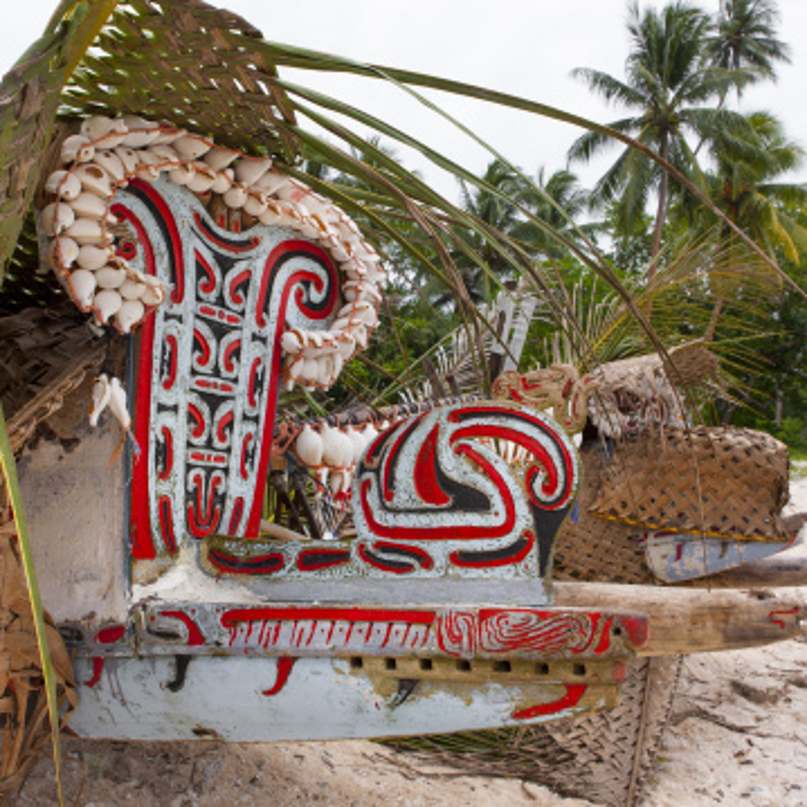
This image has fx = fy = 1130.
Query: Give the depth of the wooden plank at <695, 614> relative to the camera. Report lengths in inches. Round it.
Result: That's 90 in.
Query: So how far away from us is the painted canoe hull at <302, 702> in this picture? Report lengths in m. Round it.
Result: Close to 2.33 m.
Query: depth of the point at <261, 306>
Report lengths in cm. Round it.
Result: About 254 cm.
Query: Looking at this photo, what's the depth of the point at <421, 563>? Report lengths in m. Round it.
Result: 2.40 m.
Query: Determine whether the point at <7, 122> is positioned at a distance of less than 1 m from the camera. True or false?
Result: false
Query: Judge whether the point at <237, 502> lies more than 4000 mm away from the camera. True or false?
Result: false
